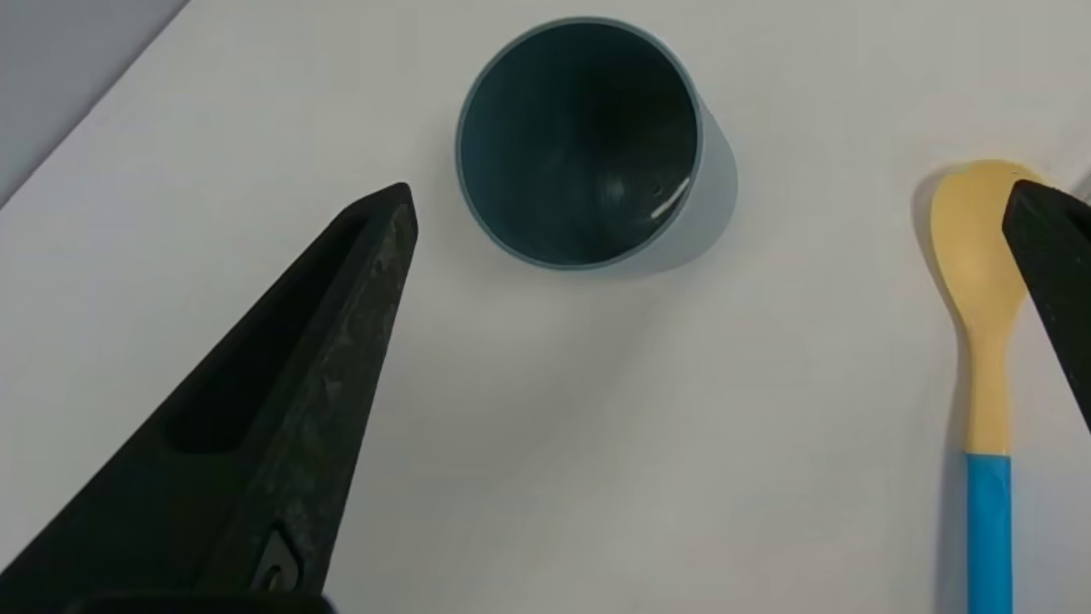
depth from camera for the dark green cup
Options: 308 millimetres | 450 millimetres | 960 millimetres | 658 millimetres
308 millimetres
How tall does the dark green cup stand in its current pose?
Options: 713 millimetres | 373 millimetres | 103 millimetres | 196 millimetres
103 millimetres
